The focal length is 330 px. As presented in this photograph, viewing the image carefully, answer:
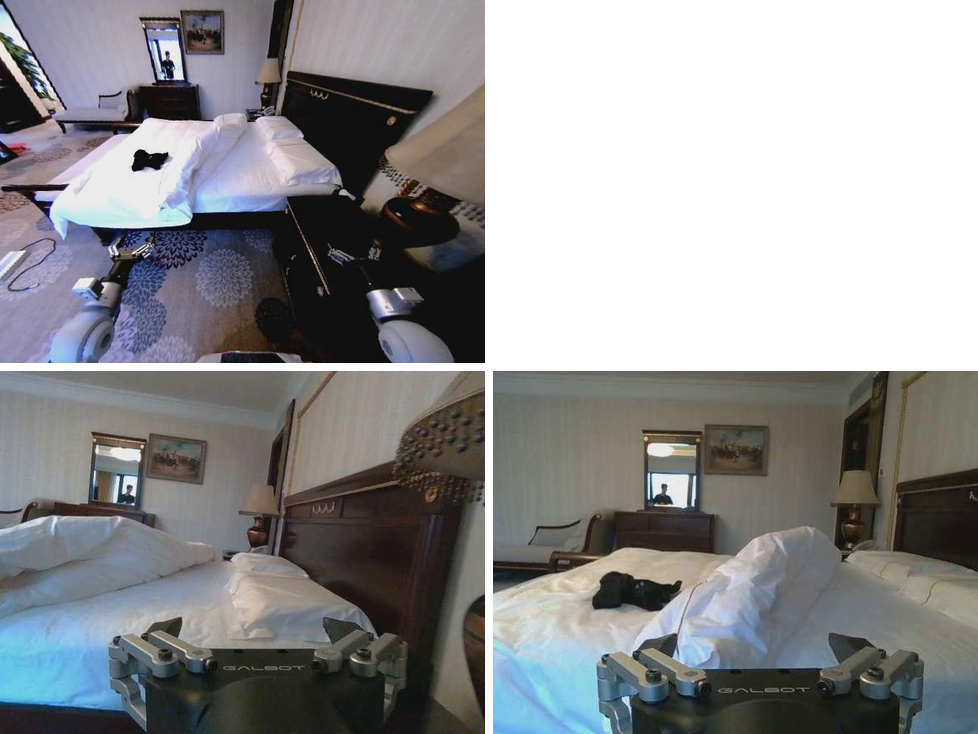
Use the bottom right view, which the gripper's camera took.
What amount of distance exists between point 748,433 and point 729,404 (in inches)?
16.96

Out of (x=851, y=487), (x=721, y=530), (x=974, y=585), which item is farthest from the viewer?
(x=721, y=530)

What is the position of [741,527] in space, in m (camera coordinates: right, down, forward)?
(0.078, -0.329, 4.371)

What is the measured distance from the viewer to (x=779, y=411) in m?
4.204

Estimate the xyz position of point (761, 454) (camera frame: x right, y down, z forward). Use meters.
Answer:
(0.332, -1.250, 4.258)

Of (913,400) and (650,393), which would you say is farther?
(650,393)

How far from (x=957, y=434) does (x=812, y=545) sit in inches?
59.15

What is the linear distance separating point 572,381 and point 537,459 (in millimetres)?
1065

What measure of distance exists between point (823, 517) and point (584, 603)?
375.1cm

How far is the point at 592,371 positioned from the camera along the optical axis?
3936 millimetres

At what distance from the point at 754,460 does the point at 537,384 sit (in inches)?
112.16

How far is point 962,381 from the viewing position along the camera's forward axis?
200.5cm

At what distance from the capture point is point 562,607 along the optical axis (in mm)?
986

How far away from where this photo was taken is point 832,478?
14.099 feet

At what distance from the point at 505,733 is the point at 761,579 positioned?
0.658 meters

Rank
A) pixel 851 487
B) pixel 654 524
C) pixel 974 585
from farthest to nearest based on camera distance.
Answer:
pixel 654 524 → pixel 851 487 → pixel 974 585

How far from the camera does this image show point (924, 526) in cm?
224.0

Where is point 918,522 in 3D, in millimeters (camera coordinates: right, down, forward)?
(1277, -206, 2313)

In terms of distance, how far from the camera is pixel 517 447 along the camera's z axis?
4.261m

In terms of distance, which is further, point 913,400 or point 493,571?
point 493,571

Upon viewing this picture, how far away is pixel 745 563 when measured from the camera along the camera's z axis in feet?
2.997

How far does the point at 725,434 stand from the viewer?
4.226 metres

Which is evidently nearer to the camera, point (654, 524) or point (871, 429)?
point (871, 429)
